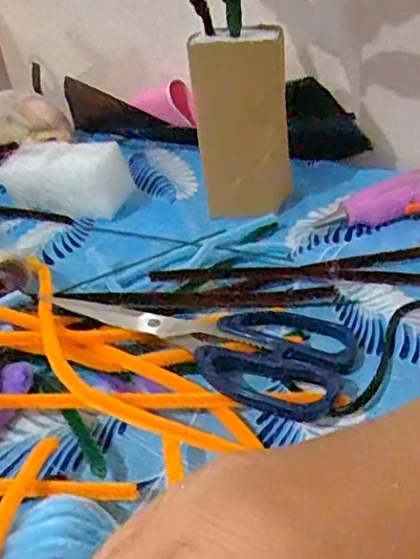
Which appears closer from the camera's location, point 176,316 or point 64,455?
point 64,455

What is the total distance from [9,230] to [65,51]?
32.4 centimetres

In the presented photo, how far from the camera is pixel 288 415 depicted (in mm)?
294

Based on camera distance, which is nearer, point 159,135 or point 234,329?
point 234,329

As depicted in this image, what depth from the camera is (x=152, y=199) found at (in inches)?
20.44

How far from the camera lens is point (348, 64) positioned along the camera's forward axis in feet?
1.665

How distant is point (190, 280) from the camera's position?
387mm

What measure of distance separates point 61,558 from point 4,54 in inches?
28.14

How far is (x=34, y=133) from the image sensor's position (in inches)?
24.38

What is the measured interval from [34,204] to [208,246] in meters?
0.182

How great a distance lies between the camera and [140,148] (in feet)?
2.064

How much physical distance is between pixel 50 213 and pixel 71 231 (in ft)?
0.109

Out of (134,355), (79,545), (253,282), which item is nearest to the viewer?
(79,545)

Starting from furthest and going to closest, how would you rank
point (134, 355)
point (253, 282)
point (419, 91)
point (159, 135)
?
point (159, 135), point (419, 91), point (253, 282), point (134, 355)

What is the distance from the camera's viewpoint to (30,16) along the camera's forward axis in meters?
0.723

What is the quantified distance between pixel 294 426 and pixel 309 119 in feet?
1.053

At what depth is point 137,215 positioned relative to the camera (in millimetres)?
493

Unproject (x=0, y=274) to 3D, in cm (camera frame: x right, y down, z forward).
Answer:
(-13.4, -0.4, 39.9)

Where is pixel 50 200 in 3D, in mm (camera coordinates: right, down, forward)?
(-132, -66, 510)

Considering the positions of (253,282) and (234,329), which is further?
(253,282)

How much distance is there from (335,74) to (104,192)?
8.88 inches

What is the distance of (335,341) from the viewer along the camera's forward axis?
1.082 ft

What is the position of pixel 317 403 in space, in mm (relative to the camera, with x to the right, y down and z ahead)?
(52, 59, 297)
